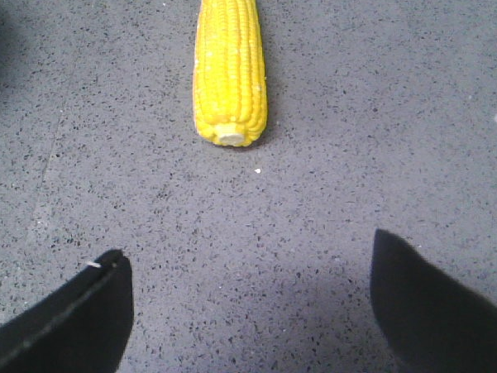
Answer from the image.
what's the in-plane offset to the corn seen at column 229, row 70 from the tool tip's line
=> I'd say 16 millimeters left and 34 millimeters up.
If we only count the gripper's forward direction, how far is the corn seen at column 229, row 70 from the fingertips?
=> I'd say 179 millimeters.
